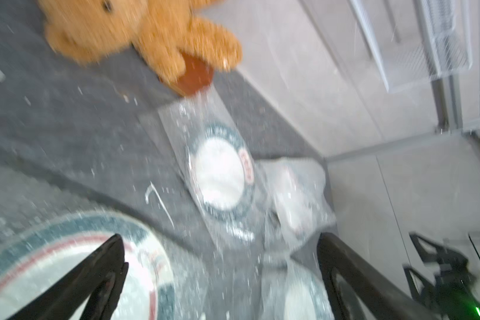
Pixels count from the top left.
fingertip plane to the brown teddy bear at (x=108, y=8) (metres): 0.215
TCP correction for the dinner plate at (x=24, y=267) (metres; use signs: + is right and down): [-0.181, 0.092]
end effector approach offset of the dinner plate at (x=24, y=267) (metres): 0.049
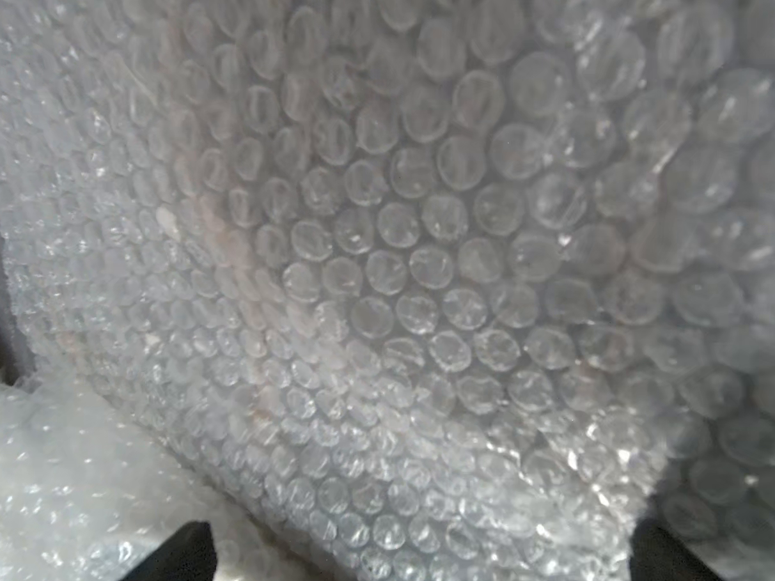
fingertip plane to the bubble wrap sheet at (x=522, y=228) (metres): 0.017
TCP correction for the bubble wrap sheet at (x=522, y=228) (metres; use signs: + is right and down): [0.016, -0.062]
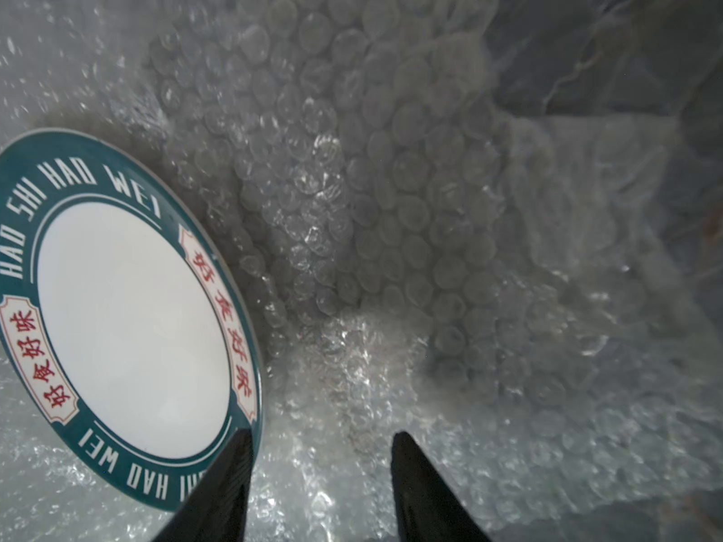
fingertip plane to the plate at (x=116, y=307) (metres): 0.064
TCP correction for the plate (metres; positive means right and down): [-0.106, -0.006]
